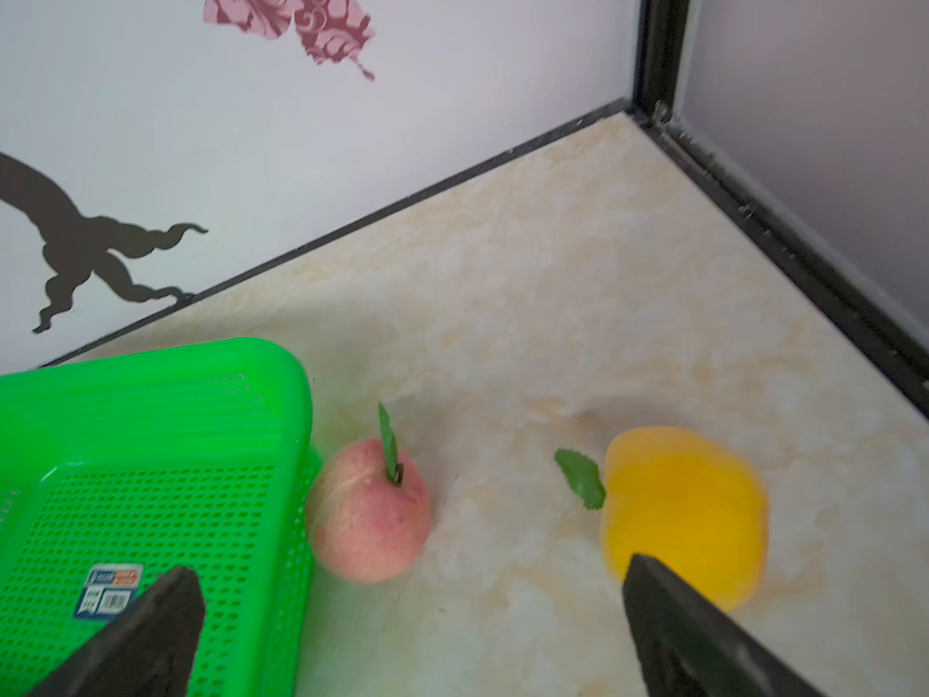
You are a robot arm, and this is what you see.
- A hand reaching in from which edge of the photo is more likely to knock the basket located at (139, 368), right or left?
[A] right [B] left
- B
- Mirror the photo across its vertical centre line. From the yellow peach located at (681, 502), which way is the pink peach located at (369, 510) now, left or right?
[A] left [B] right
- B
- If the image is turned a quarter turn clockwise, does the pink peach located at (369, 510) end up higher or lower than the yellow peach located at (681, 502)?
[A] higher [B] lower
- A
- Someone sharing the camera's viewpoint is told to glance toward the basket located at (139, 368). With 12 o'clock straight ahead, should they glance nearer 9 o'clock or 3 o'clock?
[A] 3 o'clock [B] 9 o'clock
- B
